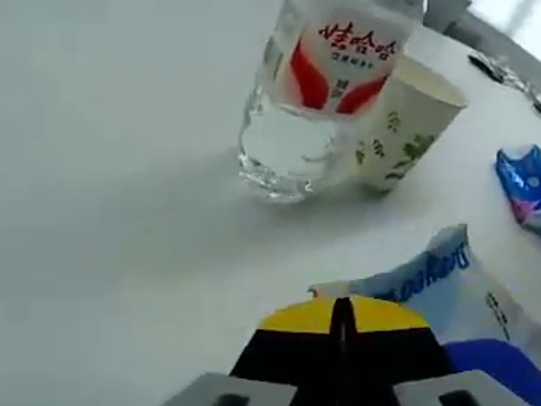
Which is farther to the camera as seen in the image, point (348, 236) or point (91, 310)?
point (348, 236)

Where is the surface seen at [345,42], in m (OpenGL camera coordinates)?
(0.027, 0.060, -0.109)

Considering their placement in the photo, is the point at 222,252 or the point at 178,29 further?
the point at 178,29

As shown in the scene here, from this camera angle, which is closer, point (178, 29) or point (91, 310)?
point (91, 310)

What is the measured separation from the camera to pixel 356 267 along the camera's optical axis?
0.164 metres

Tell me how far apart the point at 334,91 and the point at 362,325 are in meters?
0.090

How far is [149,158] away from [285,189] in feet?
0.259

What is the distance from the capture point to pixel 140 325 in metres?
0.115

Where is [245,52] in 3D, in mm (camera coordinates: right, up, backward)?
(-29, 151, -307)

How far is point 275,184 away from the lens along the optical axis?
6.80 inches

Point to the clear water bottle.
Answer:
[324,66]

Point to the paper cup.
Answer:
(405,121)

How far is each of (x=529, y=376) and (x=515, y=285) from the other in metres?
0.087

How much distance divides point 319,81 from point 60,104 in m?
0.172

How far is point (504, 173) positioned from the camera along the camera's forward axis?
29.2 cm

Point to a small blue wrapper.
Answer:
(535,196)

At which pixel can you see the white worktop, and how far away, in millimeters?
[55,150], 154 millimeters

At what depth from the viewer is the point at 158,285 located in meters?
0.129

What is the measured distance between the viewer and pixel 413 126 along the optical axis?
0.167 m

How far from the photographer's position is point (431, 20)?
167.8cm

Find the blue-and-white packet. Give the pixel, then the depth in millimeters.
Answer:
(472, 311), 145 millimeters

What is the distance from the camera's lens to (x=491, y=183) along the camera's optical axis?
0.281 m
